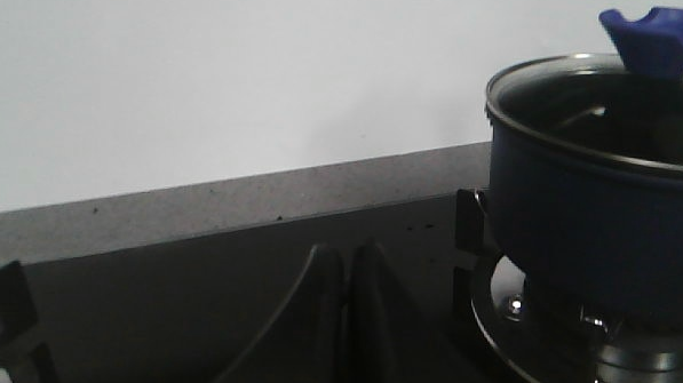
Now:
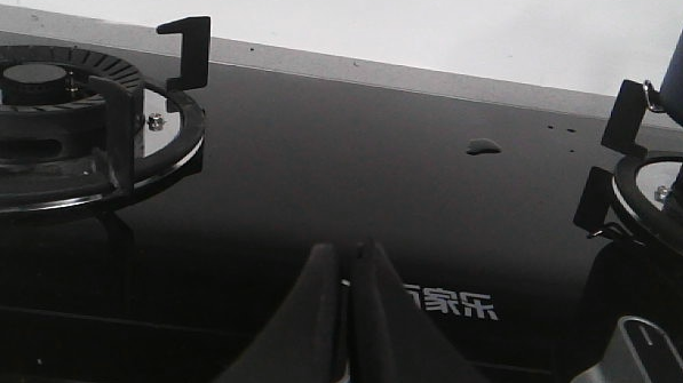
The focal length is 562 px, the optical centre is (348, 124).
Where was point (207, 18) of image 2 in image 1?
[14, 265]
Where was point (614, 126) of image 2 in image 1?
[462, 234]
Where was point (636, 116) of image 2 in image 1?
[477, 222]
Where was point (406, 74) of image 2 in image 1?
[266, 188]
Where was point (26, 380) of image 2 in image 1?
out of view
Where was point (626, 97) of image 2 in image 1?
[463, 207]
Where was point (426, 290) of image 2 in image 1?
out of view
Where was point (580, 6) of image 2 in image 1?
[414, 75]
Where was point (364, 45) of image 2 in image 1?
[216, 166]
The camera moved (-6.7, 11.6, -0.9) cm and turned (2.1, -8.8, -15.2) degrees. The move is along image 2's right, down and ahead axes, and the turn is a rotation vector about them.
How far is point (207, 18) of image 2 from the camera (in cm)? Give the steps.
Match in image 1: (14, 265)
Lens distortion: small
With the camera's turn undone = (14, 265) rotated by (-2.1, 8.8, 15.2) degrees = (94, 200)
Disparity in y = 200 − 18 = 182 px
Pixels from centre = 200 − 124 = 76 px
Depth = (focal length × move down − pixels from centre × move ahead) / disparity = (562 × 11.6 − 76 × (-0.9)) / 182 = (6519.2 − (-68.4)) / 182 = 6587.6 / 182 = 36.2 cm
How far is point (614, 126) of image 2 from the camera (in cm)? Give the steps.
Match in image 1: (462, 234)
Lens distortion: small
With the camera's turn undone = (462, 234) rotated by (-2.1, 8.8, 15.2) degrees = (518, 299)
Disparity in y = 299 − 126 = 173 px
Pixels from centre = 299 − 124 = 175 px
Depth = (focal length × move down − pixels from centre × move ahead) / disparity = (562 × 11.6 − 175 × (-0.9)) / 173 = (6519.2 − (-157.5)) / 173 = 6676.7 / 173 = 38.6 cm
